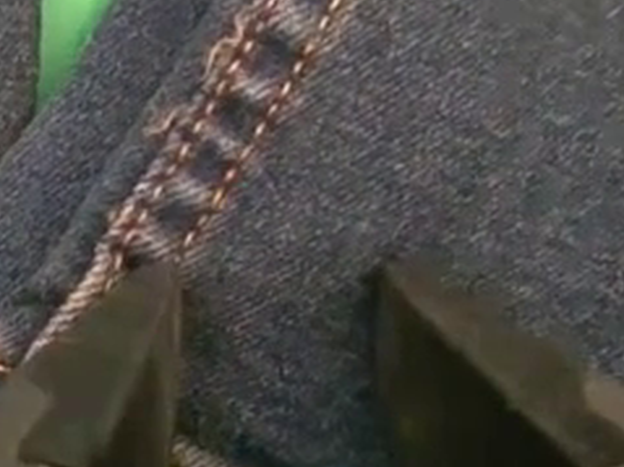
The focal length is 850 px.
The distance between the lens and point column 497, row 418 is 7.8 centimetres.
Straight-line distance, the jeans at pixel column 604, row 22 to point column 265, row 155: 5.6 centimetres.
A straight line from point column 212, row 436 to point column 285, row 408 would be 1.1 centimetres long.
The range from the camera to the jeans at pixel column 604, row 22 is 13.3 centimetres.
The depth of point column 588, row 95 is 13.2 centimetres.
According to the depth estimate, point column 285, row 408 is 11.9 centimetres from the camera.
